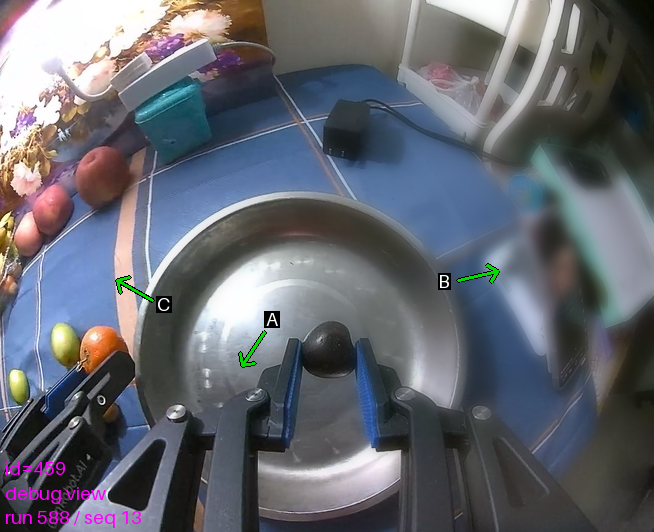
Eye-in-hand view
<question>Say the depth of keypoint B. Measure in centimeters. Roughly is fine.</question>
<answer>20 centimetres.</answer>
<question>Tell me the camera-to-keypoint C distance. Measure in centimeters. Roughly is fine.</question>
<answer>19 centimetres.</answer>
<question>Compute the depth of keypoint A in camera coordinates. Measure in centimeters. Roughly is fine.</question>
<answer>17 centimetres.</answer>
